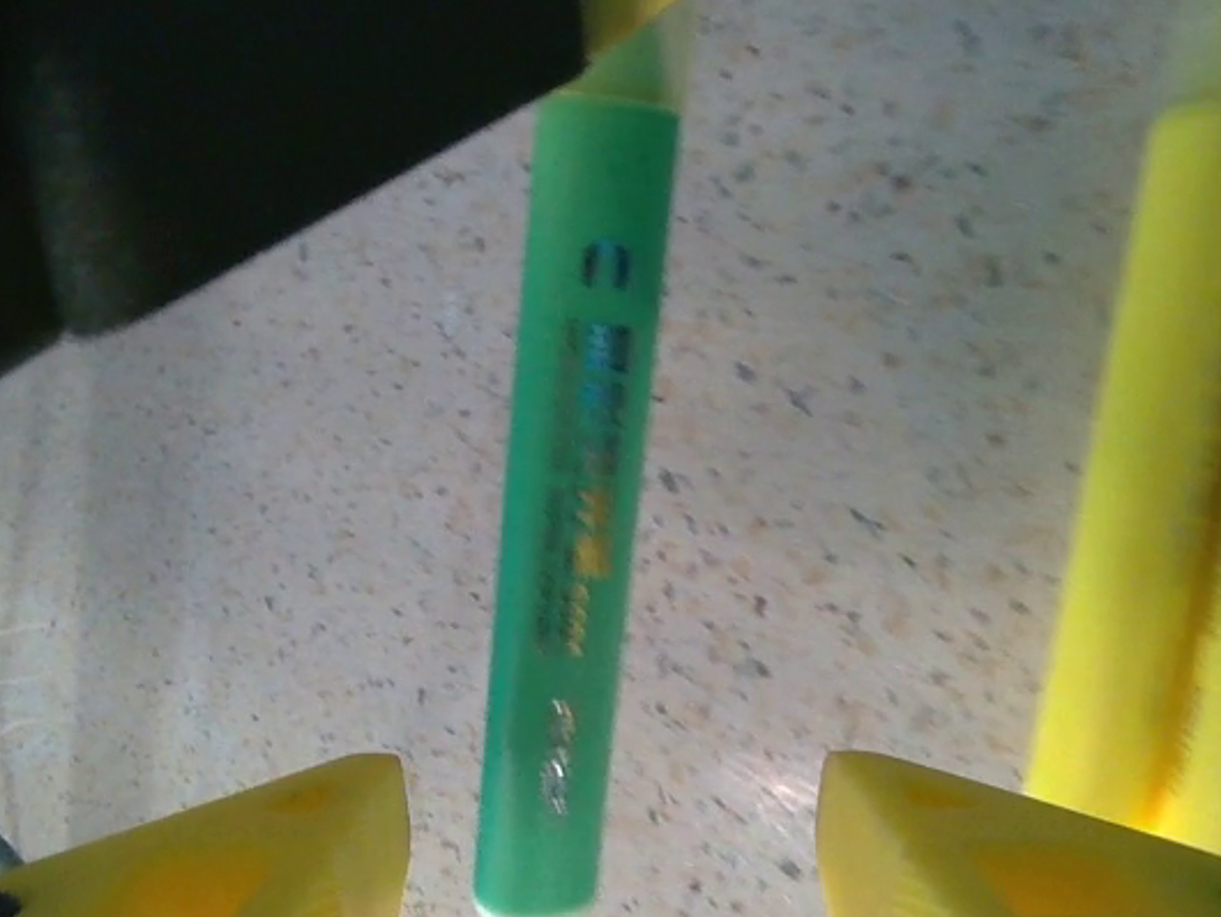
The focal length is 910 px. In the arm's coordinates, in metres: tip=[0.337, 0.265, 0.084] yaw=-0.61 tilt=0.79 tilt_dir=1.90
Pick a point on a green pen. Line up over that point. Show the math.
Green pen: at (574, 526)
Going straight down, the gripper lands at: (889, 660)
Gap right in the picture ~ -0.005 m
Gap up in the picture ~ 0.027 m
Picture right, in the arm's axes = (cos(yaw), sin(yaw)) = (cos(-0.61), sin(-0.61)) = (0.820, -0.573)
Picture up, in the arm's axes = (-sin(yaw), cos(yaw)) = (0.573, 0.820)
Move = gap right * picture right + gap up * picture up = -0.005 * (0.820, -0.573) + 0.027 * (0.573, 0.820) = (0.011, 0.025) m
New position = tip + move = (0.337, 0.265) + (0.011, 0.025) = (0.348, 0.290) m
Length of the move = sqrt(0.011**2 + 0.025**2) = 0.027 m
Lined up to begin with (within 0.02 m)? 0.027 >= 0.02, so no
